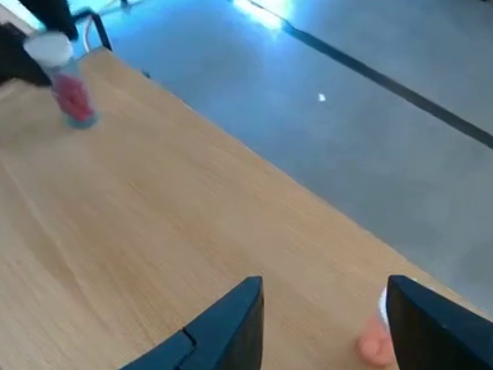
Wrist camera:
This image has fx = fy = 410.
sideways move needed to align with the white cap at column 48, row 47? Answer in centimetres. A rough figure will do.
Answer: Left: 17 centimetres.
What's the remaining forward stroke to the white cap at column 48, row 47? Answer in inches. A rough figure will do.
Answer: Approx. 7 inches.
